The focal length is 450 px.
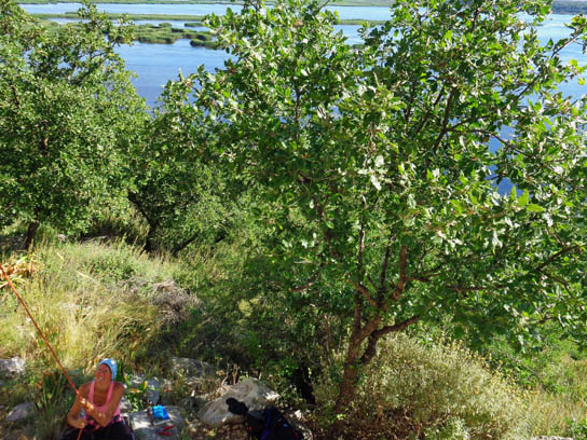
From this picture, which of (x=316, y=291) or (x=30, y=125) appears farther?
(x=30, y=125)

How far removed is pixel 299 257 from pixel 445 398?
9.54 ft

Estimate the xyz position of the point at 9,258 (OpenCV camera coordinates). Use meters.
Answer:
(-4.85, 0.65, 7.63)

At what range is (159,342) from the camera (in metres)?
6.29

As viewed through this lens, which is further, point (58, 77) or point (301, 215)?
point (58, 77)

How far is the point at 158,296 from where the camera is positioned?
7.39 metres

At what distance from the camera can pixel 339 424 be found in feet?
16.8

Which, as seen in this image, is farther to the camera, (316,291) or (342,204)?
(316,291)

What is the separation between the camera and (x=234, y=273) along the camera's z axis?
21.8ft

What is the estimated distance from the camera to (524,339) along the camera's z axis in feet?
10.9

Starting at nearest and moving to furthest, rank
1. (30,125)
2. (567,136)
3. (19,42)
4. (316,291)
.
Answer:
1. (567,136)
2. (316,291)
3. (30,125)
4. (19,42)

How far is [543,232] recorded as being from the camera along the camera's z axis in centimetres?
318

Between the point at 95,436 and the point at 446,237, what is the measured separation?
3.56 m

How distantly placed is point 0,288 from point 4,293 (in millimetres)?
115

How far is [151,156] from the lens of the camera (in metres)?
4.19

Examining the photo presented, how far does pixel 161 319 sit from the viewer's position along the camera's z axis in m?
6.64

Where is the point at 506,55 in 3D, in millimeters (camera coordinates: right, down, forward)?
(1595, -1233, 3442)

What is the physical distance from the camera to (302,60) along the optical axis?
3.45m

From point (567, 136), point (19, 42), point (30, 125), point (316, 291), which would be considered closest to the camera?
point (567, 136)

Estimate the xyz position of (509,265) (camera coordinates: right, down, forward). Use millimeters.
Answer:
(1598, 339, 3404)

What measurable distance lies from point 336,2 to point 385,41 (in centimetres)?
52

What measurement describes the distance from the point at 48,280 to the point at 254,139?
5.35m

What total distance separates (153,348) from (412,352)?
3.42 meters
